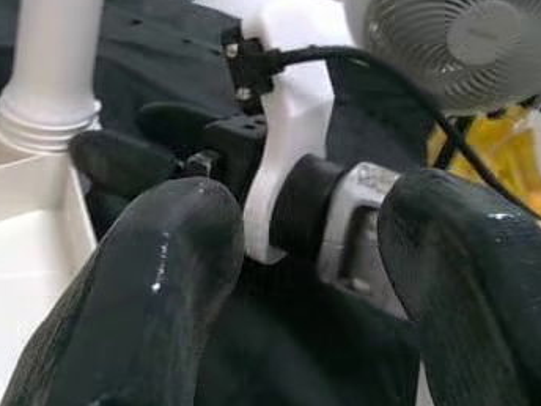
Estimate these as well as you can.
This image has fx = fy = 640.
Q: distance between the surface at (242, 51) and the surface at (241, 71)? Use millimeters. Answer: Approximately 10 mm.
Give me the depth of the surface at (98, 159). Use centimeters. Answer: Roughly 32.7 cm from the viewpoint.
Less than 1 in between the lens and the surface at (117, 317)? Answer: nope
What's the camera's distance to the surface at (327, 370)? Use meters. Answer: It's roughly 0.324 m from the lens.
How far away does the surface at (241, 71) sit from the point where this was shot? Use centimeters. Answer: 30.2 cm or so.
